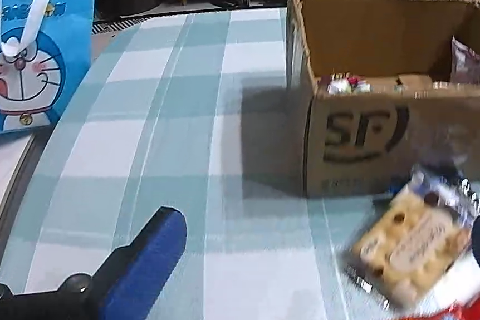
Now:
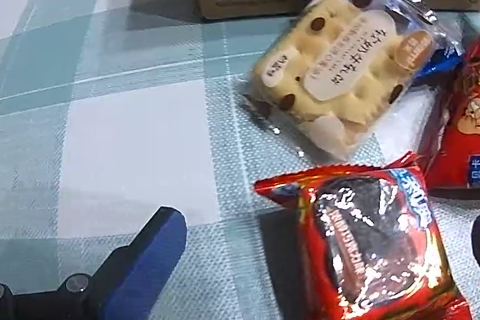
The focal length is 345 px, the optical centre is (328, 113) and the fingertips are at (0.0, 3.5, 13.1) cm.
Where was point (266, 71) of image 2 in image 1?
[363, 249]
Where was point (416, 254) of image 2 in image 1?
out of view
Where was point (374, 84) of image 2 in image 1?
[436, 263]
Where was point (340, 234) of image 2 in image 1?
out of view
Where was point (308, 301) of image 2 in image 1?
out of view
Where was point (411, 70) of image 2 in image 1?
[462, 251]
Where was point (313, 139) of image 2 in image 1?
[394, 296]
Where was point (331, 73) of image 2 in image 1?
[408, 254]
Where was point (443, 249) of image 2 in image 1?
out of view
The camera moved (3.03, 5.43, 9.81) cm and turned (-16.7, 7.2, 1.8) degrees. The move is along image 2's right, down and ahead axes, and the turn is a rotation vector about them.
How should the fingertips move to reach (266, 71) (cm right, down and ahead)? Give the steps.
Match in image 1: (363, 249)
Lens distortion: too large to triangulate
Depth by eye ≈ 19.0 cm
Right of the camera = (x - centre x) * depth / focal length = (266 - 328) * 19.0 / 345 = -3.4 cm
Down from the camera = (y - centre y) * depth / focal length = (71 - 113) * 19.0 / 345 = -2.3 cm
From the fingertips = (right, down, depth) - fingertips = (-3.4, -2.3, 19.0) - (0.0, 3.5, 13.1) = (-3.4, -5.8, 5.9) cm
Between the fingers? no
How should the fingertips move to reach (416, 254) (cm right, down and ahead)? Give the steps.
Match in image 1: out of view, so can't triangulate
Depth by eye ≈ 12.8 cm
Right of the camera ≈ 3.6 cm
Down from the camera ≈ 5.7 cm
From the fingertips = (right, down, depth) - fingertips = (3.6, 5.7, 12.8) - (0.0, 3.5, 13.1) = (3.6, 2.2, -0.3) cm
Between the fingers? no
